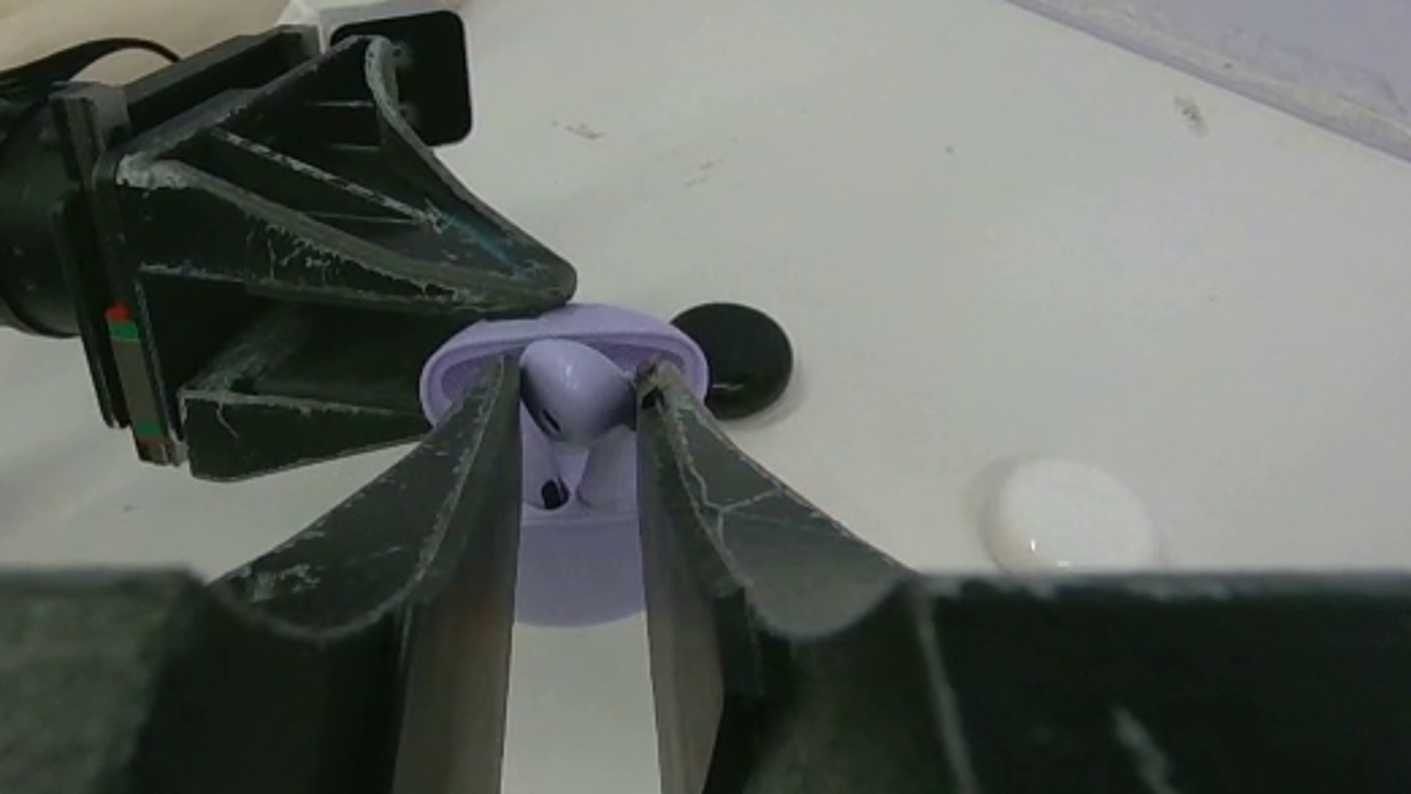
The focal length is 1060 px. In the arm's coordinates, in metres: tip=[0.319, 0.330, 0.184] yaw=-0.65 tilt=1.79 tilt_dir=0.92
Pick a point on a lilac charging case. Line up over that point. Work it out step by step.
Lilac charging case: at (578, 567)
Going straight down, the gripper lands at: (579, 380)
Offset right in the image ~ 0.000 m
Offset up in the image ~ -0.006 m
Image right, in the arm's axes = (cos(yaw), sin(yaw)) = (cos(-0.65), sin(-0.65)) = (0.796, -0.605)
Image up, in the arm's axes = (-sin(yaw), cos(yaw)) = (0.605, 0.796)
Move = offset right * image right + offset up * image up = 0.000 * (0.796, -0.605) + (-0.006) * (0.605, 0.796) = (-0.004, -0.005) m
New position = tip + move = (0.319, 0.330) + (-0.004, -0.005) = (0.315, 0.325) m
Length of the move = sqrt((-0.004)**2 + (-0.005)**2) = 0.006 m
Lined up already (within 0.02 m)? 0.006 < 0.02, so yes
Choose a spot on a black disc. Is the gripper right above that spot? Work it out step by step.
Black disc: at (746, 350)
Going straight down, the gripper lands at: (579, 380)
Offset right in the image ~ 0.054 m
Offset up in the image ~ 0.165 m
Image right, in the arm's axes = (cos(yaw), sin(yaw)) = (cos(-0.65), sin(-0.65)) = (0.796, -0.605)
Image up, in the arm's axes = (-sin(yaw), cos(yaw)) = (0.605, 0.796)
Move = offset right * image right + offset up * image up = 0.054 * (0.796, -0.605) + 0.165 * (0.605, 0.796) = (0.143, 0.099) m
New position = tip + move = (0.319, 0.330) + (0.143, 0.099) = (0.462, 0.429) m
Length of the move = sqrt(0.143**2 + 0.099**2) = 0.174 m
Lined up (within 0.02 m)? 0.174 >= 0.02, so no
